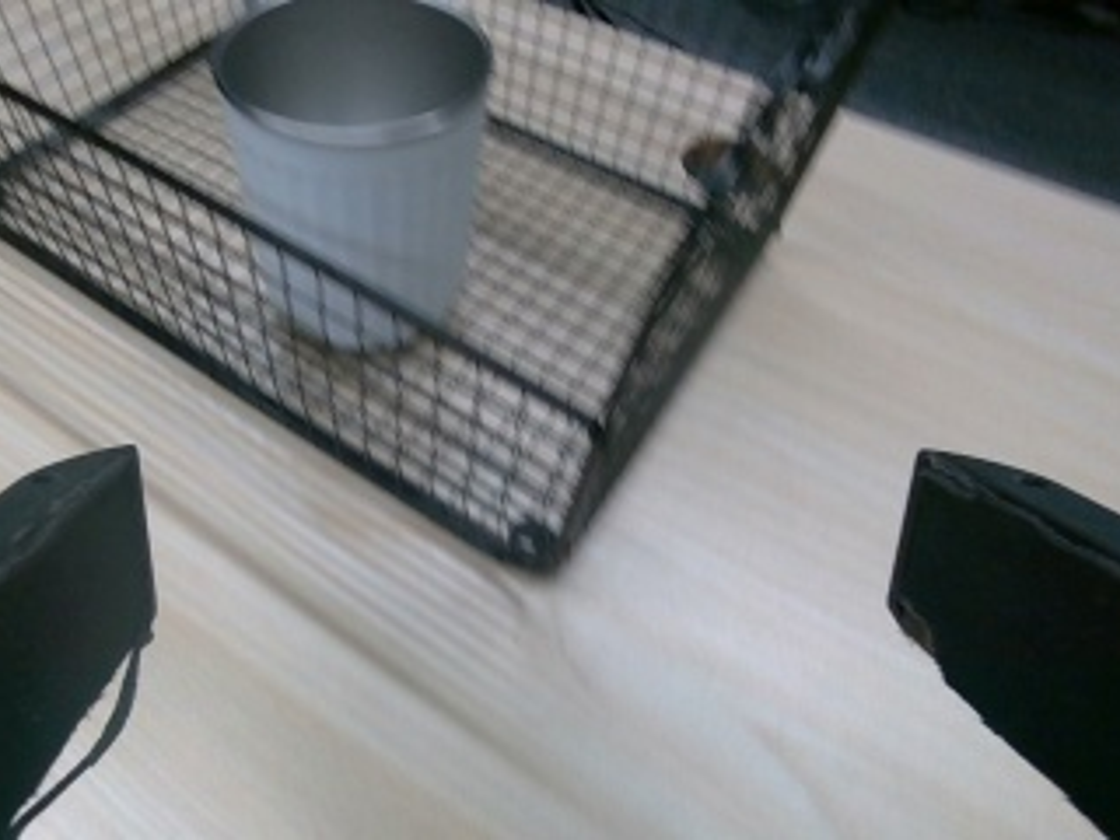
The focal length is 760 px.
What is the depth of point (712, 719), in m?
0.233
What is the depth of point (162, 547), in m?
0.260
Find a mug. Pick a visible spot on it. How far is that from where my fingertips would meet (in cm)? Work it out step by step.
Where the fingertips would meet: at (510, 463), depth ≈ 11.2 cm
Mug: at (355, 159), depth ≈ 23.0 cm
Ahead = object depth − fingertip depth = 23.0 − 11.2 = 11.8 cm
Right of the fingertips ≈ -3.7 cm
Down from the fingertips ≈ -8.5 cm
Total distance = √(ahead² + right² + down²) = √(11.8² + (-3.7)² + (-8.5)²) = 15.0 cm
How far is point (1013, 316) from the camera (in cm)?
33.3
